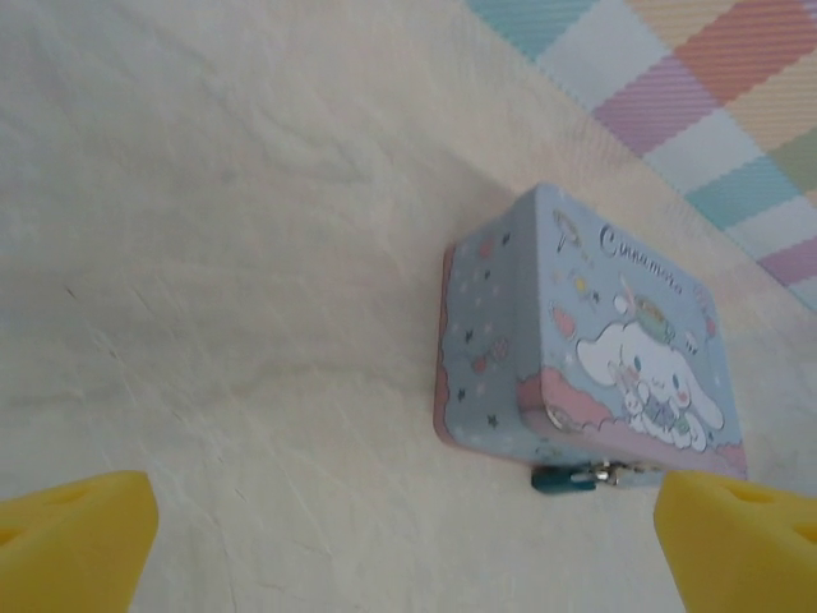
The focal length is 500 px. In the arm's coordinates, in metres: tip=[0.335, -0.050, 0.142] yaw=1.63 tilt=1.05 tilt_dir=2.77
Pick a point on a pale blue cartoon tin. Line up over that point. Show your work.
Pale blue cartoon tin: at (582, 369)
Going straight down, the gripper lands at: (202, 524)
Offset right in the image ≈ 0.132 m
Offset up in the image ≈ 0.063 m
Image right, in the arm's axes = (cos(yaw), sin(yaw)) = (cos(1.63), sin(1.63)) = (-0.059, 0.998)
Image up, in the arm's axes = (-sin(yaw), cos(yaw)) = (-0.998, -0.059)
Move = offset right × image right + offset up × image up = 0.132 × (-0.059, 0.998) + 0.063 × (-0.998, -0.059) = (-0.071, 0.128) m
New position = tip + move = (0.335, -0.050) + (-0.071, 0.128) = (0.264, 0.078) m
Distance to move = √((-0.071)² + 0.128²) = 0.146 m
Already lined up (within 0.02 m)? 0.146 ≥ 0.02, so no
